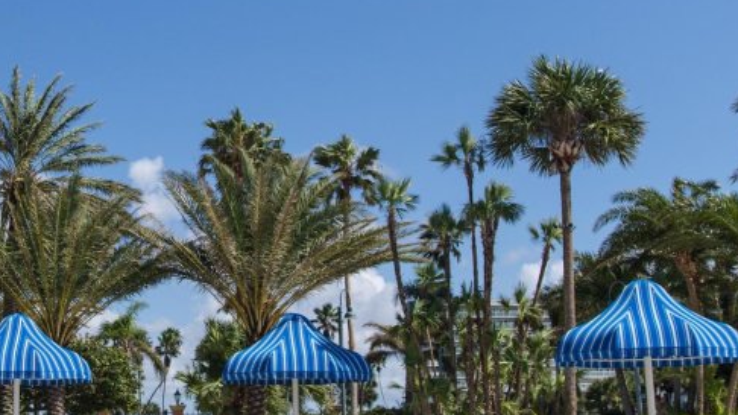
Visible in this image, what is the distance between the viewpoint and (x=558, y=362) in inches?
905

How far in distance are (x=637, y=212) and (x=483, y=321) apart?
6.16 meters

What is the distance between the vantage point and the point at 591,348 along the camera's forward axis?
846 inches

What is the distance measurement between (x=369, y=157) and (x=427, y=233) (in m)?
10.2

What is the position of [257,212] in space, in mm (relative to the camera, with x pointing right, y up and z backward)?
(-2383, -98, -28171)

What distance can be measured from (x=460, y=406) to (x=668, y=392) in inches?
534

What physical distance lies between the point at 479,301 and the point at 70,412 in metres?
12.0

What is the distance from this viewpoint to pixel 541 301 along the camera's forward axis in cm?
5170

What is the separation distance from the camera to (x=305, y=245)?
2866cm

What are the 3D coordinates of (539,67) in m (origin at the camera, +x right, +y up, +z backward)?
(3.76, 3.13, -30.18)

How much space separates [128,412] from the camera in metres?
40.9

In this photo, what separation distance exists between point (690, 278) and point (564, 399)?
465 cm

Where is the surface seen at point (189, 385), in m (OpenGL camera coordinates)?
(-5.97, -5.89, -43.77)

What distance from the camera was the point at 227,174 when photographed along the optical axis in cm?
2829

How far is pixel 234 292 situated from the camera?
2883 centimetres

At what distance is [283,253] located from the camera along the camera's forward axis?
28447 mm

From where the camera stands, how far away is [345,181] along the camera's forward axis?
47.1 meters

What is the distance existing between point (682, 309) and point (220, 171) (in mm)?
11926
